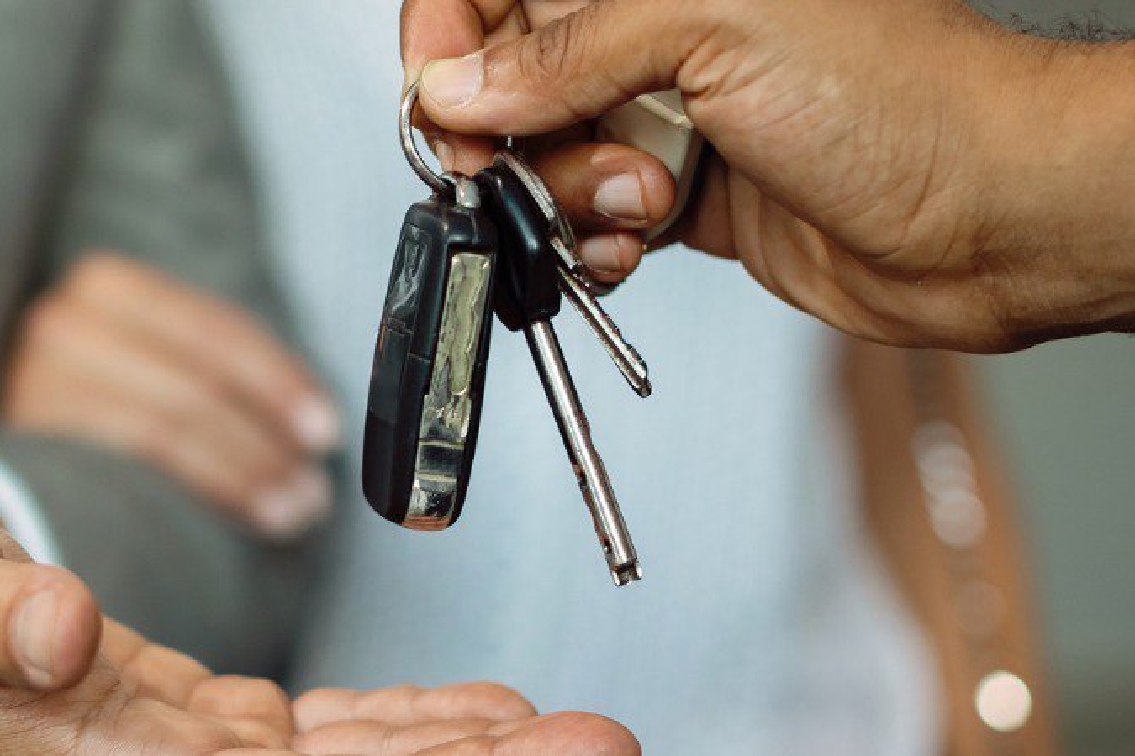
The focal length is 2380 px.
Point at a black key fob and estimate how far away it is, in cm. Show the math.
Position in the image: (431, 362)
Opposite edges: (409, 526), (458, 175)
Apparent span = sqrt((458 - 409)^2 + (526 - 175)^2) = 354 px
Real span: about 6.9 cm
Distance = focal length * real span / apparent span = 2380 * 6.9 / 354 = 46.4 cm
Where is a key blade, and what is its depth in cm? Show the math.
Position in the image: (584, 452)
Opposite edges: (535, 323), (629, 582)
Apparent span = sqrt((629 - 535)^2 + (582 - 323)^2) = 276 px
Real span: about 5.4 cm
Distance = focal length * real span / apparent span = 2380 * 5.4 / 276 = 46.6 cm
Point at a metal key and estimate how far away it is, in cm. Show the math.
Position in the image: (533, 309)
Opposite edges: (506, 155), (629, 580)
Apparent span = sqrt((629 - 506)^2 + (580 - 155)^2) = 442 px
Real span: about 8.8 cm
Distance = focal length * real span / apparent span = 2380 * 8.8 / 442 = 47.4 cm
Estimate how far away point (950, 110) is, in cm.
48.5
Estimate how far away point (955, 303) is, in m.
0.518
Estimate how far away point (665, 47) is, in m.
0.482
